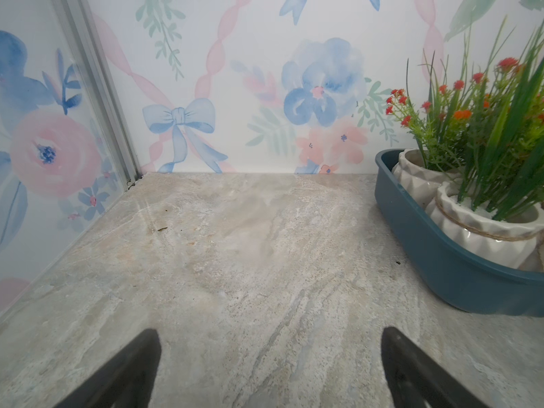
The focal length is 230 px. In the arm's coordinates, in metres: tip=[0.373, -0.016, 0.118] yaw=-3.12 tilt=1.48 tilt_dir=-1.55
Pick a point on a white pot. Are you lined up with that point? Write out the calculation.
White pot: pixel (507, 252)
Going straight down, the gripper lands: below the image
Error right in the image: about 0.213 m
Error up in the image: about 0.099 m
Image right, in the arm's axes = (cos(yaw), sin(yaw)) = (cos(-3.12), sin(-3.12)) = (-1.000, -0.022)
Image up, in the arm's axes = (-sin(yaw), cos(yaw)) = (0.022, -1.000)
Move = error right * image right + error up * image up = 0.213 * (-1.000, -0.022) + 0.099 * (0.022, -1.000) = (-0.211, -0.104) m
New position = tip + move = (0.373, -0.016) + (-0.211, -0.104) = (0.162, -0.120) m
Length of the move = sqrt((-0.211)^2 + (-0.104)^2) = 0.235 m
Lined up (within 0.02 m)? 0.235 >= 0.02, so no
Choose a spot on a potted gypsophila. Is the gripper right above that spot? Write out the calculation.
Potted gypsophila: pixel (531, 150)
Going straight down, the gripper lands: below the image
Error right in the image: about 0.216 m
Error up in the image: about 0.127 m
Image right, in the arm's axes = (cos(yaw), sin(yaw)) = (cos(-3.12), sin(-3.12)) = (-1.000, -0.022)
Image up, in the arm's axes = (-sin(yaw), cos(yaw)) = (0.022, -1.000)
Move = error right * image right + error up * image up = 0.216 * (-1.000, -0.022) + 0.127 * (0.022, -1.000) = (-0.213, -0.132) m
New position = tip + move = (0.373, -0.016) + (-0.213, -0.132) = (0.160, -0.148) m
Length of the move = sqrt((-0.213)^2 + (-0.132)^2) = 0.251 m
Lined up (within 0.02 m)? 0.251 >= 0.02, so no
